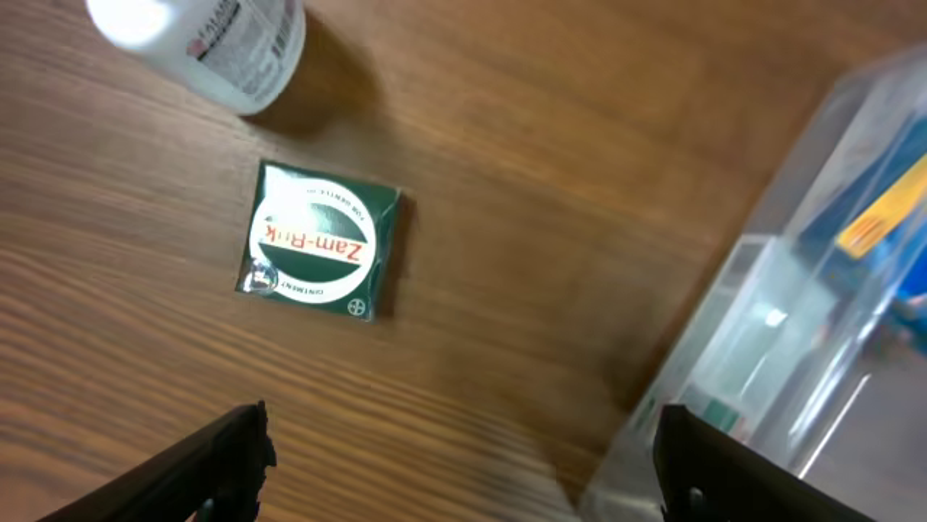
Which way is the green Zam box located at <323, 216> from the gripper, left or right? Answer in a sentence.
Relative to the end effector, the green Zam box located at <323, 216> falls on the left.
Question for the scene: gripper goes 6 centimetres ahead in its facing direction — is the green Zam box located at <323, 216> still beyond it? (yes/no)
Yes.
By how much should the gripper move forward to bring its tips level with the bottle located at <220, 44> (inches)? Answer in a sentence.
The bottle located at <220, 44> lies ahead of the gripper tips, along the gripper axis, by 4.1 inches.
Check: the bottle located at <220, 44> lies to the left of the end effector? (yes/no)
Yes.
